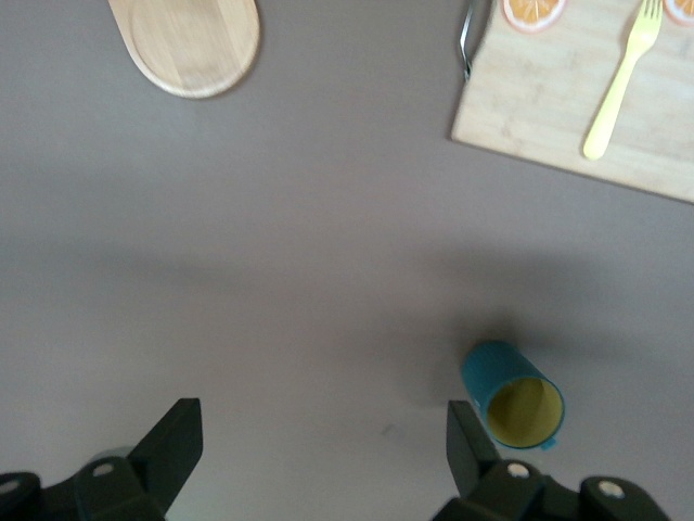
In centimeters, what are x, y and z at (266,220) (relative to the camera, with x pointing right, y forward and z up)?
(-9.4, 46.8, 4.9)

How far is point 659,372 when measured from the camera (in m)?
0.51

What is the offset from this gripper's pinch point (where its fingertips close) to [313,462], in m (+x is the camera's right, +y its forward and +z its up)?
(-0.036, 0.368, -0.189)

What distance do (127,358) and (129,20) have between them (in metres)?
0.37

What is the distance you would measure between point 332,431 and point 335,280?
0.19m

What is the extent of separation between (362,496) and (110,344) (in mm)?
369

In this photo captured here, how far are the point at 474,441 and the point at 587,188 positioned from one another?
432 millimetres

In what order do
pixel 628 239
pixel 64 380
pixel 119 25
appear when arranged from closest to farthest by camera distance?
1. pixel 119 25
2. pixel 628 239
3. pixel 64 380

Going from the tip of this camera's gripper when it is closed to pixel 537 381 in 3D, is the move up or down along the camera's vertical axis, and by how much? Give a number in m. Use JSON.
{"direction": "down", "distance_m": 0.062}

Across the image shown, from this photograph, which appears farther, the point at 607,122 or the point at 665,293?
the point at 665,293

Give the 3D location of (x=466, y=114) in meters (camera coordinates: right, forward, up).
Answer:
(0.119, 0.430, 0.155)

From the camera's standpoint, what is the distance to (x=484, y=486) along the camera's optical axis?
0.10 metres

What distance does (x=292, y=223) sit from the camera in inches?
18.44

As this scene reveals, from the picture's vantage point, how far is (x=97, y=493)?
0.319 ft

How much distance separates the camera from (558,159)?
0.44m

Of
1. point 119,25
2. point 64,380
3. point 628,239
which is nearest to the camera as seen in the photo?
point 119,25

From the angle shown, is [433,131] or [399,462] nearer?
[433,131]

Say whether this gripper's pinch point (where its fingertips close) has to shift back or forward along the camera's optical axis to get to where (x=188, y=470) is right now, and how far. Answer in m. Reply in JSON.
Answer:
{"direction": "back", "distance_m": 0.024}

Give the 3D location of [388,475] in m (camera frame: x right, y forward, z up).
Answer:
(0.049, 0.536, -0.270)

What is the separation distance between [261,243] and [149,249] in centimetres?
12.9

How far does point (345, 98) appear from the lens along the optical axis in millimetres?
441

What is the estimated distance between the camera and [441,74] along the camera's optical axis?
1.430ft

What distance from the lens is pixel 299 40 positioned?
1.408 ft

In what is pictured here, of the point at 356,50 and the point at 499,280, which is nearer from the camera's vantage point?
the point at 356,50

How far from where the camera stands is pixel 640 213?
467 millimetres

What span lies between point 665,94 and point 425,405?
1.393ft

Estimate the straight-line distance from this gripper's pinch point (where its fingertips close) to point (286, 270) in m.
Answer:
0.33
